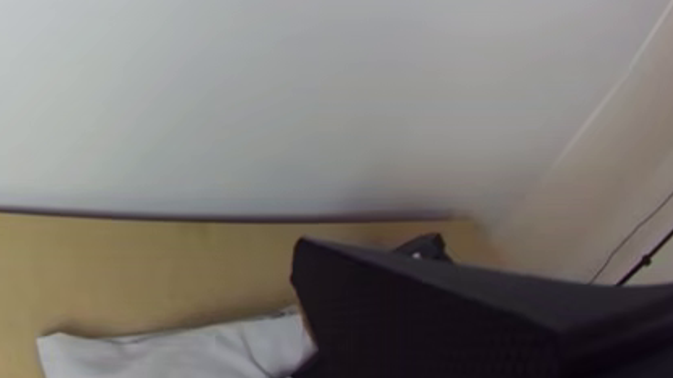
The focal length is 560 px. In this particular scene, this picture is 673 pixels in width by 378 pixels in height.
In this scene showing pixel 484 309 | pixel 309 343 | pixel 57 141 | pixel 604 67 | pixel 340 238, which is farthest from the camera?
pixel 604 67

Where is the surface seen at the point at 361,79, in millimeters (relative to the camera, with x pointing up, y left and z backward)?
(132, -34, -689)

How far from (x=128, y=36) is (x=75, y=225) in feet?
0.848

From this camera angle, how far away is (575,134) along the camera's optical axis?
1188 mm

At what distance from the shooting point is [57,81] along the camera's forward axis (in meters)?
0.484

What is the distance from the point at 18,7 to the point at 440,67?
1.766ft

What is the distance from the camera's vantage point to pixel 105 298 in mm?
579

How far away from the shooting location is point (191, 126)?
0.618 m

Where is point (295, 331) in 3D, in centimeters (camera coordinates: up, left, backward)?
(-16.1, 3.9, -62.1)

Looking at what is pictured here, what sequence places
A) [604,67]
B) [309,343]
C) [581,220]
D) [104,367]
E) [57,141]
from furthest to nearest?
[581,220] → [604,67] → [309,343] → [57,141] → [104,367]

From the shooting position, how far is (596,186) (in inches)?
60.45

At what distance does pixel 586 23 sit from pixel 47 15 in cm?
82.8

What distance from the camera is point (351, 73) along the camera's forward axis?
67.1 centimetres

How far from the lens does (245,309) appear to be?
678 mm

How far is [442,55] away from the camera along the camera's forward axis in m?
0.731

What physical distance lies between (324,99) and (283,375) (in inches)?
12.91

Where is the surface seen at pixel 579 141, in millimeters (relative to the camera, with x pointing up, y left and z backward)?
(85, -586, -1227)

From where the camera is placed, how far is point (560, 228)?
1.660 m

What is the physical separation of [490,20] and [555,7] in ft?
0.476

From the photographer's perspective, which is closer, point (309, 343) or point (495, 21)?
point (309, 343)

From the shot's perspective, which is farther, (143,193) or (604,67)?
(604,67)

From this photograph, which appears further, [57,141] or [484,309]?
[57,141]

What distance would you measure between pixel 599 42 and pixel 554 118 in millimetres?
183
